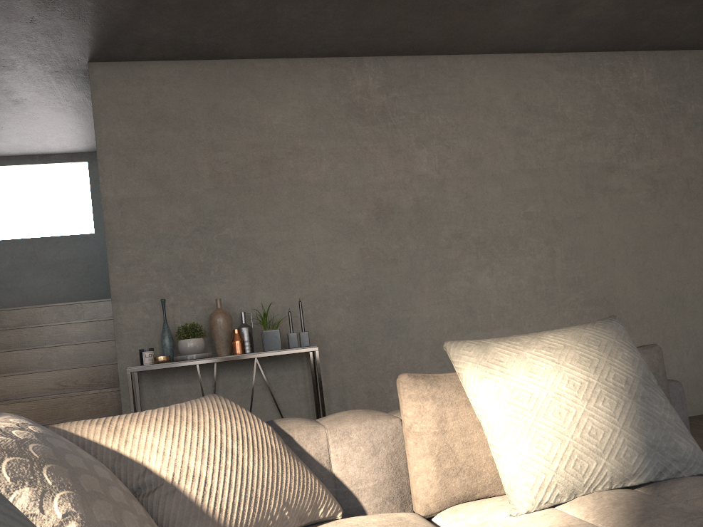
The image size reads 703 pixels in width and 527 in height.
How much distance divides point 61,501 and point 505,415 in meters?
1.00

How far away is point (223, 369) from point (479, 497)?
260 centimetres

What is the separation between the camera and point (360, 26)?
4.05 meters

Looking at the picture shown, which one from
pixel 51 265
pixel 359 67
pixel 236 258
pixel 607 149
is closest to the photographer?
pixel 236 258

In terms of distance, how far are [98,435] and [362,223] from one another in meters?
3.13

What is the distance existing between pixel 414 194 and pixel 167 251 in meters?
1.68

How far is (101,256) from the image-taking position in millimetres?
5503

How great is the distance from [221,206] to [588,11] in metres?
2.67

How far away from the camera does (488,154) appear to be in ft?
14.8

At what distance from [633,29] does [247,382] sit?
3.59 meters

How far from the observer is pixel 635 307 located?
457cm

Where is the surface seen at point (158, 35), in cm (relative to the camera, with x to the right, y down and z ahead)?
(-114, -135, 386)

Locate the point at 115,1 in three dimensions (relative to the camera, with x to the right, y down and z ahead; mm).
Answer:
(-1252, -1387, 3477)

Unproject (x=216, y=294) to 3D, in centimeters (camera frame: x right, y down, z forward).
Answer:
(-86, 20, 400)

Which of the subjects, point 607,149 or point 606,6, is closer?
point 606,6

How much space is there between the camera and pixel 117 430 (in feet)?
4.16

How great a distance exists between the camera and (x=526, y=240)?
176 inches

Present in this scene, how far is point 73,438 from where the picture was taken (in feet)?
4.09

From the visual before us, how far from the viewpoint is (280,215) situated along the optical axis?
4162mm

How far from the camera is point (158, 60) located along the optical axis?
4158mm

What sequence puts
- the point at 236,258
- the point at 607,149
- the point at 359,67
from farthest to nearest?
the point at 607,149
the point at 359,67
the point at 236,258

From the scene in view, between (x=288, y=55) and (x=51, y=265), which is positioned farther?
(x=51, y=265)
